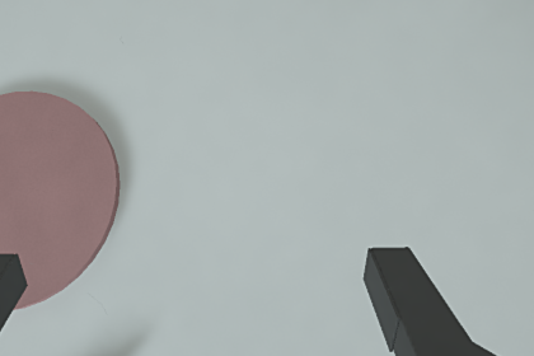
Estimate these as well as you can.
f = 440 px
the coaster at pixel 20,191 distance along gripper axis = 7.9 cm.
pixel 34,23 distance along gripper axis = 13.9 cm.
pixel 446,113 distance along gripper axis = 8.5 cm.
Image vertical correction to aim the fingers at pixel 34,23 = Up.
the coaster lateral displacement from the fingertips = Left 8.0 cm.
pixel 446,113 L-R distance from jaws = Right 9.4 cm.
